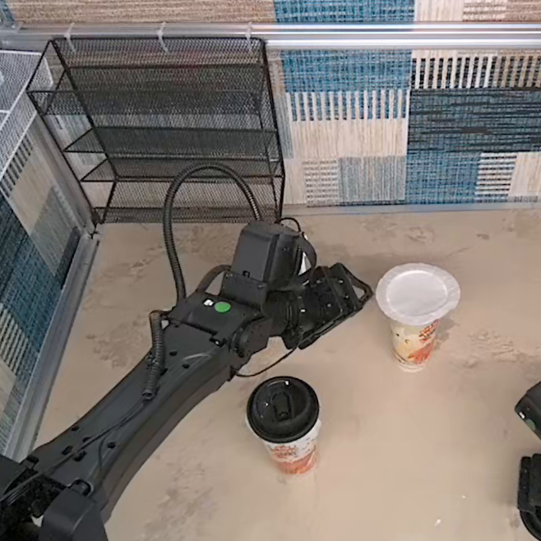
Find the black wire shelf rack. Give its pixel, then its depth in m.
(136, 115), 1.103 m
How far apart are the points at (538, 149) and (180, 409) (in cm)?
88.4
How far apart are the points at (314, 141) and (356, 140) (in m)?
0.077
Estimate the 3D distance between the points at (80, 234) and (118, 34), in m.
0.479
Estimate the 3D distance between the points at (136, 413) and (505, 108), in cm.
85.2
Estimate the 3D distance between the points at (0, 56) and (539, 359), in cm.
95.7
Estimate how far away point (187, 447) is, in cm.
93.0
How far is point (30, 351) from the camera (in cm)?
107.0
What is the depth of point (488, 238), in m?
1.193
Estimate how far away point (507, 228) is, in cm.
120.2
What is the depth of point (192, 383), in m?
0.542
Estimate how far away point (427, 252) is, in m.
1.156
